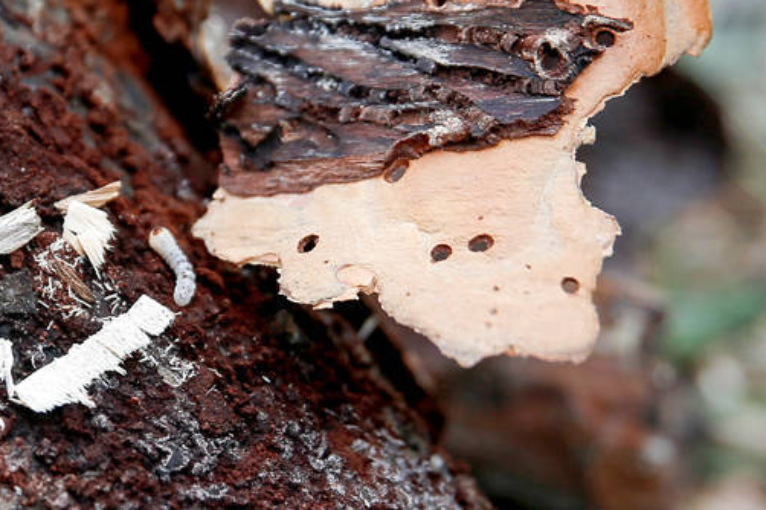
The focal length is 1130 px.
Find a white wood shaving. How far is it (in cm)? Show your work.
Position in the image: (93, 358)
Edges: (23, 405), (165, 307)
Span in pixels = sqrt((165 - 23)^2 + (405 - 307)^2) = 173 px
Physical span ≈ 1.6 cm
Distance from the camera = focal length * physical span / span in pixels = 1130 * 1.6 / 173 = 10.5 cm
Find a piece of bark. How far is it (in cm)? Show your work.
Position in the image: (394, 84)
Edges: (217, 115), (629, 26)
Span in pixels = sqrt((629 - 217)^2 + (115 - 26)^2) = 422 px
Physical span ≈ 4.3 cm
Distance from the camera = focal length * physical span / span in pixels = 1130 * 4.3 / 422 = 11.5 cm
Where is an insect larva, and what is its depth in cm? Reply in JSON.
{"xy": [176, 264], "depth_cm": 11.4}
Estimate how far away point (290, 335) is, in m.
0.116
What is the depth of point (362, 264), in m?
0.108
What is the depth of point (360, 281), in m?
0.106
